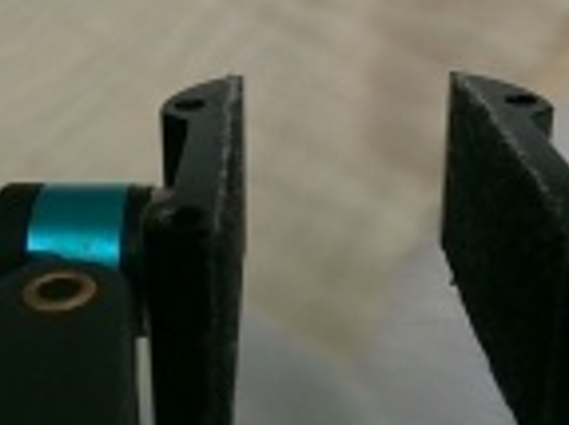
Of point x=264, y=192 and point x=208, y=395, which sits deeper in the scene? Tell me briefly. Answer: Point x=264, y=192, it's more distant.
Point x=121, y=49 or point x=189, y=105, farther from camera? Tell me briefly. Answer: Point x=121, y=49 is more distant.
Find the distance between point x=475, y=148 and the camera. Tell me briefly. Answer: I'd estimate 9 centimetres.
Could you tell me how far apart point x=475, y=148 and point x=121, y=49 really are? Tell me briefly. Answer: Roughly 10 centimetres.
